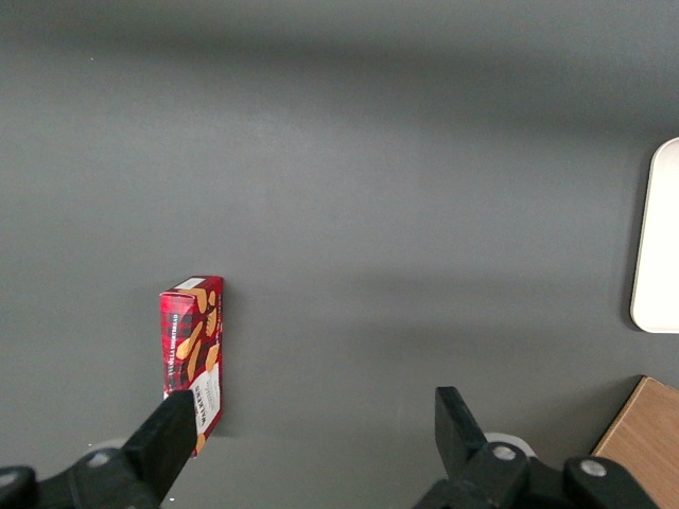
Q1. Are the camera and the point at (105,174) separated by more than 40 cm?
A. No B. Yes
A1. B.

Q2. Work out how far the point at (509,372) is from the camera's viewpoint.
A. 16 cm B. 30 cm C. 56 cm
A2. C.

Q3. Estimate how far from the lens the point at (385,218) is.
A. 52 cm B. 25 cm
A3. A.

Q4. How far is the point at (273,170) from me, looking through this camera?
A. 51 cm B. 31 cm
A4. A.

